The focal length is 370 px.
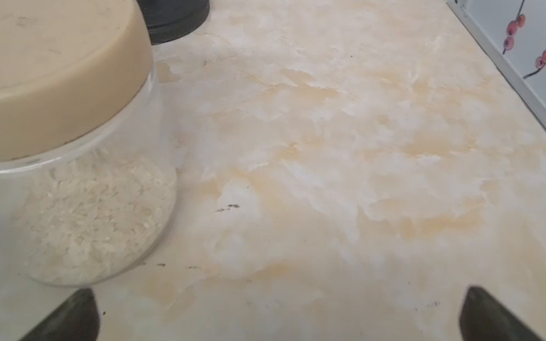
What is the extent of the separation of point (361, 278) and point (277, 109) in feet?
0.399

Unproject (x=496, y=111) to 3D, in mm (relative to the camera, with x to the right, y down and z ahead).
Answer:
(174, -44, 279)

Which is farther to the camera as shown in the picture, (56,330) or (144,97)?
(144,97)

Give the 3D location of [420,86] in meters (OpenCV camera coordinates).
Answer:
(0.120, -0.065, 0.290)

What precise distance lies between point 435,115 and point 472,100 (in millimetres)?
42

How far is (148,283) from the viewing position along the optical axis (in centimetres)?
19.0

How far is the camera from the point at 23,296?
0.183 metres

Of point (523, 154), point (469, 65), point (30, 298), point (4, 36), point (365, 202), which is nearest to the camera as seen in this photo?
point (4, 36)

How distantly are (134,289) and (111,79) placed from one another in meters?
0.108

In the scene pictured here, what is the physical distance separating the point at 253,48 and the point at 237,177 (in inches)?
5.08

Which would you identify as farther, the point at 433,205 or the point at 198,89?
the point at 198,89

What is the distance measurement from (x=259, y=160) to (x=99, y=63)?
0.135 metres

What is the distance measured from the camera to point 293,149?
0.798 feet

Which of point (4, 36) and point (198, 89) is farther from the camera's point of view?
point (198, 89)

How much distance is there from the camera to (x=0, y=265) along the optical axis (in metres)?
0.191

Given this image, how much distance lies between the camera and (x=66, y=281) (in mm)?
176

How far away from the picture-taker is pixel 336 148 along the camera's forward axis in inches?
9.70

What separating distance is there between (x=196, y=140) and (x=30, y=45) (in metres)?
0.135

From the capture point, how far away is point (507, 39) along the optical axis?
1.314ft

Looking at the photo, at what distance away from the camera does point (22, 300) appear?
182 mm

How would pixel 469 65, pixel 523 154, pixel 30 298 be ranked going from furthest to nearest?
pixel 469 65 → pixel 523 154 → pixel 30 298

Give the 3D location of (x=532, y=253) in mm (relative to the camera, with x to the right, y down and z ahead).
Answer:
(144, 41, 212)

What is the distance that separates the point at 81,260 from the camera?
0.547ft
